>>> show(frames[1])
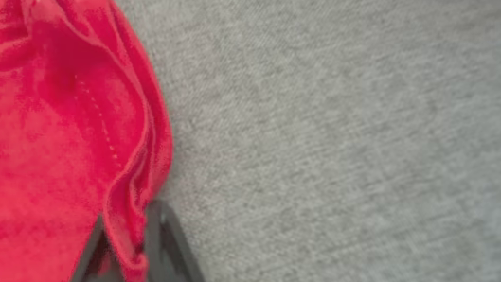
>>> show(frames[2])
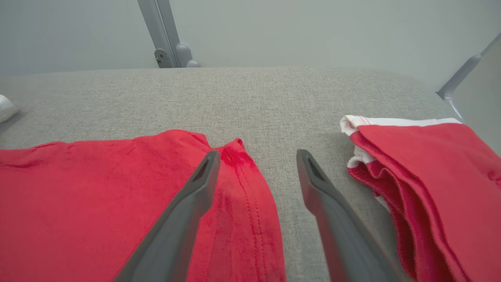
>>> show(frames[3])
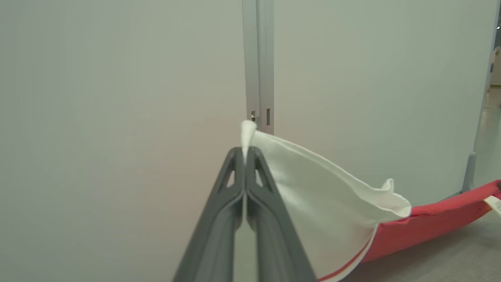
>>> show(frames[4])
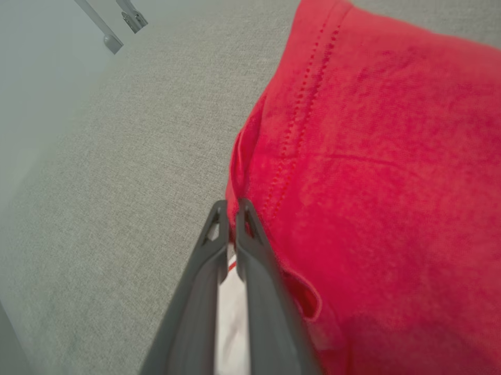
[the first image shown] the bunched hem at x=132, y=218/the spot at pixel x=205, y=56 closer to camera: bunched hem at x=132, y=218
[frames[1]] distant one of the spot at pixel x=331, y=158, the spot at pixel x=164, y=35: spot at pixel x=164, y=35
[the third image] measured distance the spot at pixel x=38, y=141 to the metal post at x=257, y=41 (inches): 16
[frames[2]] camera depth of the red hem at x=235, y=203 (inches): 5
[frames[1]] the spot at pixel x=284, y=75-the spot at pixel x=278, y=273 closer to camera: spot at pixel x=278, y=273
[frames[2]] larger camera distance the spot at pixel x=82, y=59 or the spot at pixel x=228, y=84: spot at pixel x=82, y=59
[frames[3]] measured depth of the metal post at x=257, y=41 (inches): 19
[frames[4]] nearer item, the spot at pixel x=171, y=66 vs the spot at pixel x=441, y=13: spot at pixel x=441, y=13
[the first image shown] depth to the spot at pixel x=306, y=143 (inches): 4
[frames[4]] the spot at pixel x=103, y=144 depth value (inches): 12
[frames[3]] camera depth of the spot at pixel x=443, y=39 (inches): 30
